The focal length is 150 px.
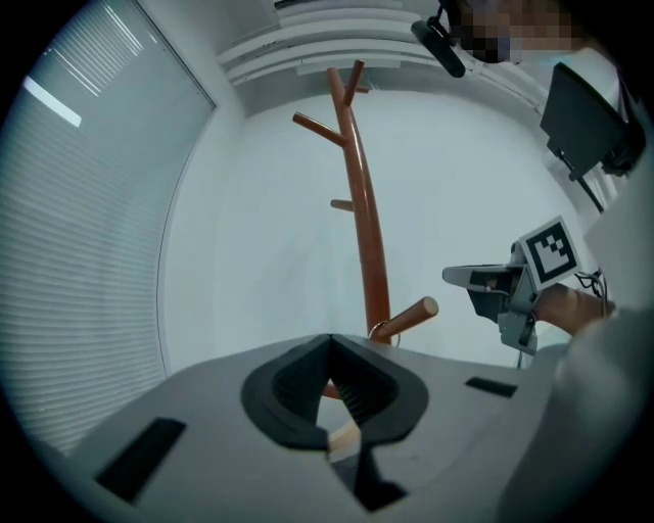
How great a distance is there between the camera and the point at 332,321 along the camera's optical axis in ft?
1.796

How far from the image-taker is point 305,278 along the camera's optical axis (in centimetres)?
57.6

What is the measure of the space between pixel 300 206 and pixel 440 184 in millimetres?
639

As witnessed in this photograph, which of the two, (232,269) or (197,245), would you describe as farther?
(232,269)

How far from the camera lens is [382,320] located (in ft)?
0.562

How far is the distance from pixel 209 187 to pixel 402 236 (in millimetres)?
855

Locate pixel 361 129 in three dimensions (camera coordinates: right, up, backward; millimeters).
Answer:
(176, 688, -652)

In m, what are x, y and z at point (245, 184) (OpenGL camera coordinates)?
(-0.402, 0.376, -0.662)

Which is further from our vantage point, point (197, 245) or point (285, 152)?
point (285, 152)

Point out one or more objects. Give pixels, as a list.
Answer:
- peg (411, 316)

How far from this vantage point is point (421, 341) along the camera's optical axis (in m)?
0.481

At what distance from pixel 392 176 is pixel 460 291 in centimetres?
55.6

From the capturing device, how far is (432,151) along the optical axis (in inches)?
23.19

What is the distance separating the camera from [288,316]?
0.561m

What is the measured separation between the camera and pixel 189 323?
430 mm

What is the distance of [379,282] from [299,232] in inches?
18.78

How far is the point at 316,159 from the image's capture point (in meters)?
0.649

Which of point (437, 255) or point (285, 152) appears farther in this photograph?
point (285, 152)
